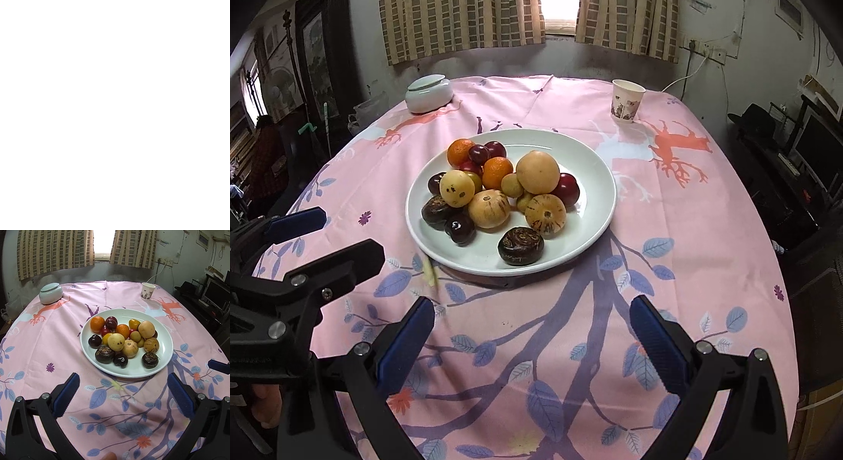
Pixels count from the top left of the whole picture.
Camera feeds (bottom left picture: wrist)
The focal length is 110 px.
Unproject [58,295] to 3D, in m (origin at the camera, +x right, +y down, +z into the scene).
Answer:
(-0.297, -0.252, 0.465)

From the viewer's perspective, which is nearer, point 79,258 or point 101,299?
point 101,299

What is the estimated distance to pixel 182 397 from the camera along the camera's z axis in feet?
0.24

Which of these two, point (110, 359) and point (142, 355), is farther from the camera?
point (142, 355)

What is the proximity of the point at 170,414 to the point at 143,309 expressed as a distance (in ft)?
1.35

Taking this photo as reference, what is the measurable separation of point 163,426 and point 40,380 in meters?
0.30

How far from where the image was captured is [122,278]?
1.06 m

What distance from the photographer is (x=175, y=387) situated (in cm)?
8.7

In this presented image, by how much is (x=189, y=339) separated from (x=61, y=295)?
0.64 m

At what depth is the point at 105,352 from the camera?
0.792ft

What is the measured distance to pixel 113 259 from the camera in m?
0.81

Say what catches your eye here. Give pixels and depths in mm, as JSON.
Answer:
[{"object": "pink leaf-print tablecloth", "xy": [52, 339], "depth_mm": 302}, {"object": "fruits", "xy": [123, 340], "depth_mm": 239}, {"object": "lidded jar", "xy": [50, 293], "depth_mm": 426}, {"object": "white plate", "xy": [165, 337], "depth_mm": 304}]

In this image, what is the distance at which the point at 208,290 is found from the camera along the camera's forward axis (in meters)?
0.94

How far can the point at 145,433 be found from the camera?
15.1cm

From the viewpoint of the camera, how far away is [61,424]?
0.15 meters

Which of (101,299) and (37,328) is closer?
(37,328)

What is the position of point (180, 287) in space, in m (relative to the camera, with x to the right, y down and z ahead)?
(0.818, -0.731, 1.060)

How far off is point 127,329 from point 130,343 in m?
0.04
